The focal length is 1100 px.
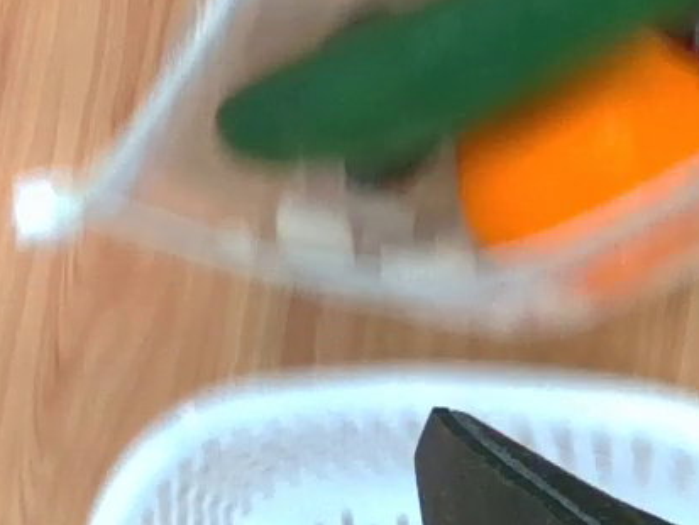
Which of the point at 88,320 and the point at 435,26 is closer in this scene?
the point at 435,26

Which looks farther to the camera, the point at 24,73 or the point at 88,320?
the point at 24,73

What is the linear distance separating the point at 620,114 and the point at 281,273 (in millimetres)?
177

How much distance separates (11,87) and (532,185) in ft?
0.978

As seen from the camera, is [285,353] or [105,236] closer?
[285,353]

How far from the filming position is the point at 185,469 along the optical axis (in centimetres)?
38.1

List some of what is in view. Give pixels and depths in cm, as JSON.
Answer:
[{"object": "green cucumber", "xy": [493, 24], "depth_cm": 30.2}]

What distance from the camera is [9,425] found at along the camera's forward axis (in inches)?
19.13

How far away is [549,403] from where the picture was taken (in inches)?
13.76

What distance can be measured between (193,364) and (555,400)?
17.4cm

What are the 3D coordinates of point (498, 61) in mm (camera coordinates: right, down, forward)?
(38, -53, 310)

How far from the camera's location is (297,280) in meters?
0.464

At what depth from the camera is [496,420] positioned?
14.45 inches

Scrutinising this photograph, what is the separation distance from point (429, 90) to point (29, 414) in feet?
0.858

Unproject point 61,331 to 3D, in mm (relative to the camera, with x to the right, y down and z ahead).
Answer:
(-132, 31, 489)

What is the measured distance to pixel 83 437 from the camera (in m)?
0.474

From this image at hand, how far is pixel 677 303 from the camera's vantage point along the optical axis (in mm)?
425

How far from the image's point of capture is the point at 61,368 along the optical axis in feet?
1.593
